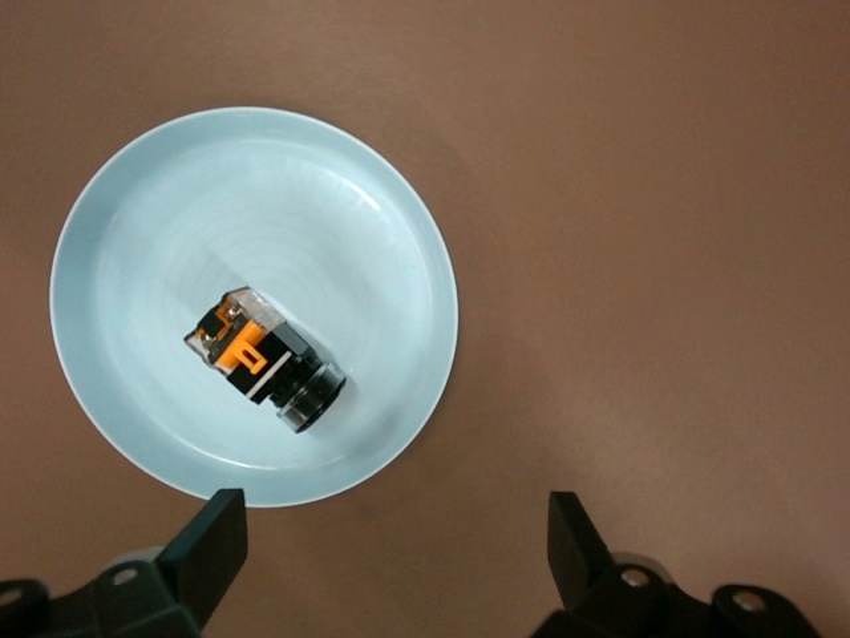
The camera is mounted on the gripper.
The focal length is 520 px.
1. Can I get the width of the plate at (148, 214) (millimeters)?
184
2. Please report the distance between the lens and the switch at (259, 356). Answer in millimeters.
221
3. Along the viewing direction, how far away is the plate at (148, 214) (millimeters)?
241
